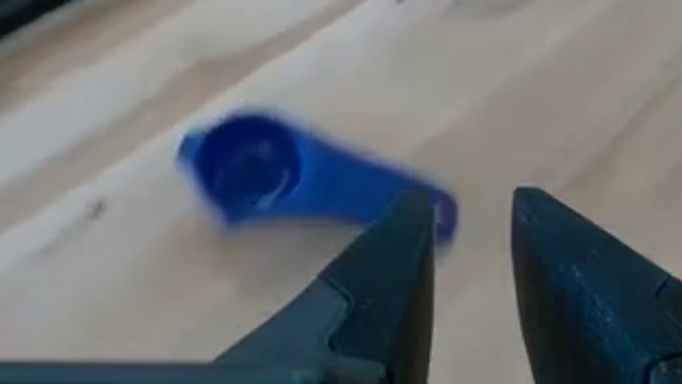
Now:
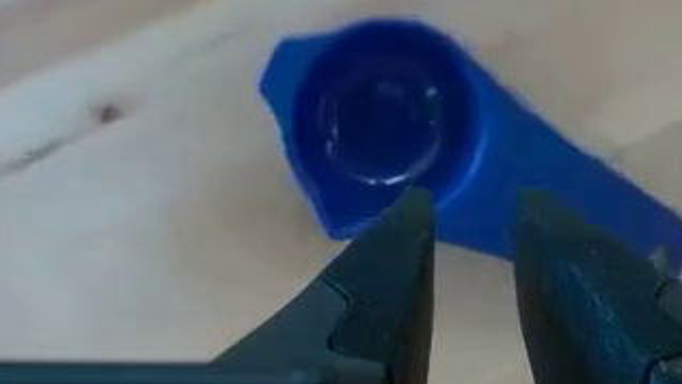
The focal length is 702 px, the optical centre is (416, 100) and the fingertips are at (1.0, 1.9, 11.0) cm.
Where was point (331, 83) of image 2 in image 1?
[221, 160]
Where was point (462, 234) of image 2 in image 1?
[298, 210]
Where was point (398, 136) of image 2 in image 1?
[263, 179]
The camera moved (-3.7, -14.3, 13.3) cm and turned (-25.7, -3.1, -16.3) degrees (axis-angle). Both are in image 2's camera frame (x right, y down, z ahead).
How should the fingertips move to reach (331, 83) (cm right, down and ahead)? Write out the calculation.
In image 1: (221, 160)
Lens distortion: small
Without the rotation = (221, 160) rotated by (25.7, 3.1, 16.3) degrees = (285, -219)
Parallax in y = -219 - 83 = -302 px
Pixels from centre = -219 - 100 = -319 px
Depth = (focal length * move down - pixels from centre * move ahead) / parallax = (702 * (-14.3) - (-319) * 13.3) / (-302) = (-10038.6 - (-4242.7)) / (-302) = -5795.9 / (-302) = 19.2 cm
Right of the camera = (x - centre x) * depth / focal length = (331 - 416) * 19.2 / 702 = -2.3 cm
Down from the camera = (y - centre y) * depth / focal length = (83 - 100) * 19.2 / 702 = -0.5 cm
From the fingertips = (right, down, depth) - fingertips = (-2.3, -0.5, 19.2) - (1.0, 1.9, 11.0) = (-3.3, -2.4, 8.2) cm
Between the fingers? no
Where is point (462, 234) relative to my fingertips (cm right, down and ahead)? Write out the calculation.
In image 1: (298, 210)
Lens distortion: small
Without the rotation = (298, 210) rotated by (25.7, 3.1, 16.3) degrees = (352, -141)
Parallax in y = -141 - 234 = -375 px
Pixels from centre = -141 - 100 = -241 px
Depth = (focal length * move down - pixels from centre * move ahead) / parallax = (702 * (-14.3) - (-241) * 13.3) / (-375) = (-10038.6 - (-3205.3)) / (-375) = -6833.3 / (-375) = 18.2 cm
Right of the camera = (x - centre x) * depth / focal length = (462 - 416) * 18.2 / 702 = 1.2 cm
Down from the camera = (y - centre y) * depth / focal length = (234 - 100) * 18.2 / 702 = 3.5 cm
From the fingertips = (right, down, depth) - fingertips = (1.2, 3.5, 18.2) - (1.0, 1.9, 11.0) = (0.2, 1.6, 7.2) cm
Between the fingers? no
